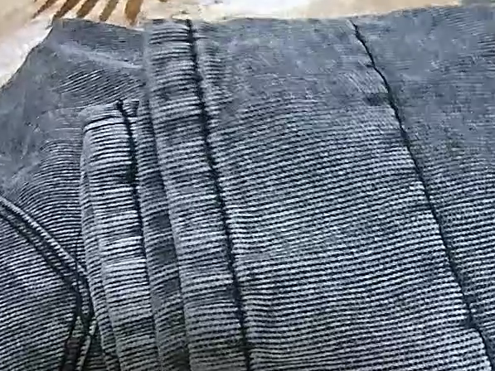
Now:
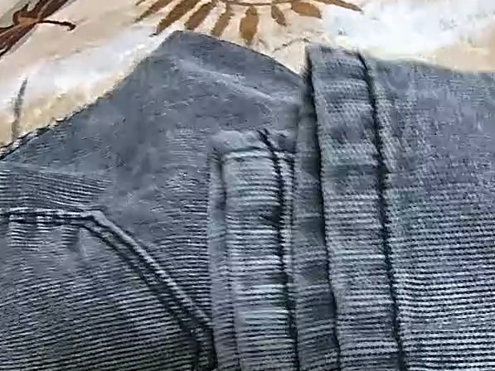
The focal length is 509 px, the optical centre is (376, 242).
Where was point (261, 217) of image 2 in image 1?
[116, 177]
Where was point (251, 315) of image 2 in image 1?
[114, 268]
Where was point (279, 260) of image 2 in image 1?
[136, 214]
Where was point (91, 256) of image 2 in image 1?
out of view
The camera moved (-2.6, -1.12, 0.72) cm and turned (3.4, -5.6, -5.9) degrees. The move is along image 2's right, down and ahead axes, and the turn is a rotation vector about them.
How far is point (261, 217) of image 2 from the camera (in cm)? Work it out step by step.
In image 1: (116, 177)
Lens distortion: too large to triangulate
Depth: about 12.6 cm
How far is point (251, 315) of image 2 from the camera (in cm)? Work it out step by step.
In image 1: (114, 268)
Lens distortion: too large to triangulate
Depth: about 11.5 cm
